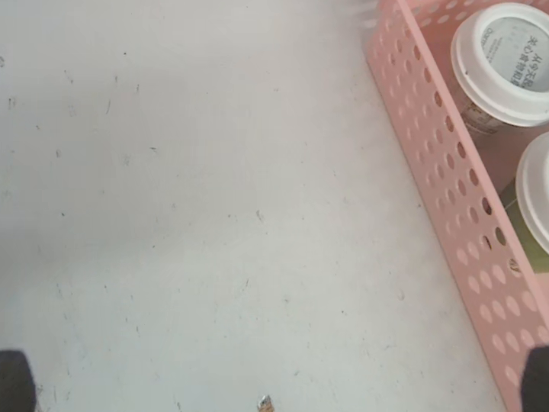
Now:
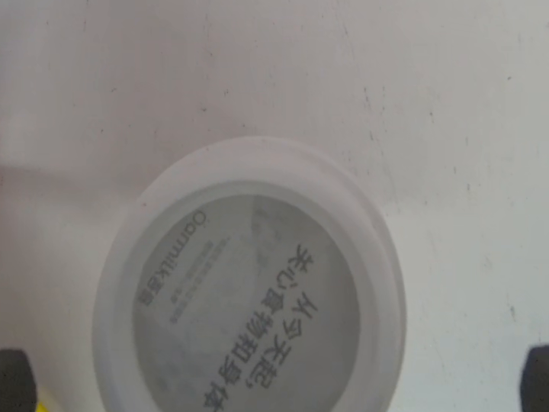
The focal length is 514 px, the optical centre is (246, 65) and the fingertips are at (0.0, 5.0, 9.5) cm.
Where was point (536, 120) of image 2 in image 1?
[174, 267]
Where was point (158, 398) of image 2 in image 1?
out of view
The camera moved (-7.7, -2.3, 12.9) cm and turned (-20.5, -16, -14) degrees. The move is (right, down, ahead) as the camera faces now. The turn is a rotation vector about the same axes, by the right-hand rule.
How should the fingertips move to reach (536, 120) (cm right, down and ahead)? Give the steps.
Match in image 1: (174, 267)
Lens distortion: small
Corrected for the turn = (174, 267) rotated by (20.5, 16, 14) degrees = (297, 69)
Parallax in x = 297 - 536 = -239 px
Pixels from centre = 297 - 246 = 51 px
Depth = (focal length * move right - pixels from centre * move ahead) / parallax = (514 * (-7.7) - 51 * 12.9) / (-239) = (-3957.8 - 657.9) / (-239) = -4615.7 / (-239) = 19.3 cm
Right of the camera: about 10.8 cm
Down from the camera: about 1.9 cm
From the fingertips = (right, down, depth) - fingertips = (10.8, 1.9, 19.3) - (0.0, 5.0, 9.5) = (10.8, -3.1, 9.8) cm
Would the fingertips close on that exact spot? no
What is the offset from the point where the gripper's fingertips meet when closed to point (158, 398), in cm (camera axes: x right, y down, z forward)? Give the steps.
Match in image 1: out of view, so can't triangulate
Depth by eye: about 11.1 cm
Right of the camera: about -2.0 cm
Down from the camera: about 6.7 cm
From the fingertips = (right, down, depth) - fingertips = (-2.0, 6.7, 11.1) - (0.0, 5.0, 9.5) = (-2.0, 1.7, 1.6) cm
Would the fingertips close on that exact spot? no
